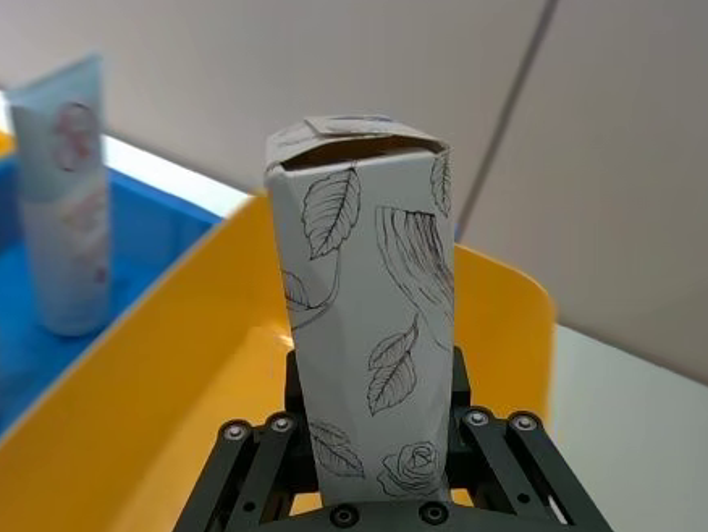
Question: How far into the scene is the pack at (370, 317), counting from the camera? Use a full sentence.
Answer: The depth of the pack at (370, 317) is 4.8 inches.

Question: Which one is deeper in the image, the spot at pixel (524, 366) or the spot at pixel (629, 190)? Use a full sentence.
Answer: Ranking the spot at pixel (629, 190) and the spot at pixel (524, 366) by depth, the farther comes out as the spot at pixel (629, 190).

Question: What's the distance to the spot at pixel (270, 513) from the camera position? Use a full sentence.
Answer: As far as I can tell, the spot at pixel (270, 513) is 5.3 inches from the camera.

Question: Does the spot at pixel (430, 440) fall at a range of less than 10 inches from the camera? Answer yes or no.
Answer: yes

